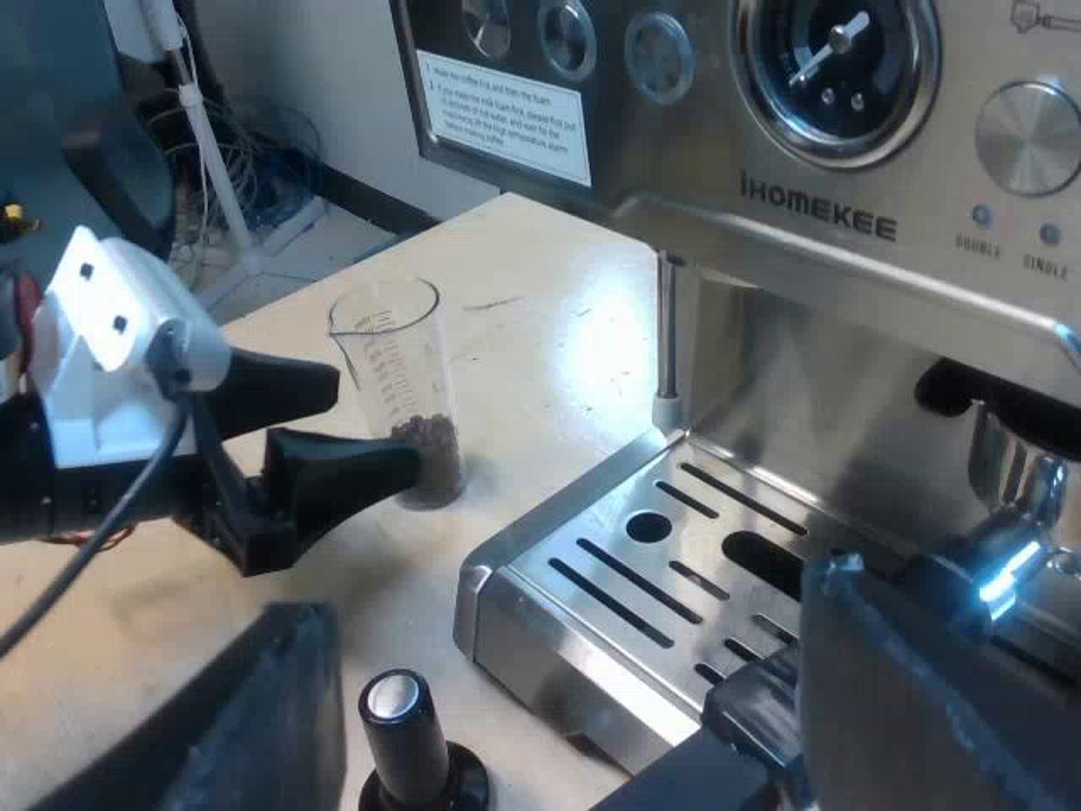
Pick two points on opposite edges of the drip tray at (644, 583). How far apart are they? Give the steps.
True span: about 13.4 cm
Edge pixels: (535, 712), (740, 470)
Apparent span = sqrt((740 - 535)^2 + (712 - 470)^2) = 317 px
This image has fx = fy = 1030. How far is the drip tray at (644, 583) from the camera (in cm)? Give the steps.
Depth = focal length * true span / apparent span = 1030 * 13.4 / 317 = 43.5 cm
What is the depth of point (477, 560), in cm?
42.4
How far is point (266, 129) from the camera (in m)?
2.612
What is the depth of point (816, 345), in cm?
38.7
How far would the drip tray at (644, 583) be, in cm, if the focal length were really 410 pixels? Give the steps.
Depth = focal length * true span / apparent span = 410 * 13.4 / 317 = 17.3 cm
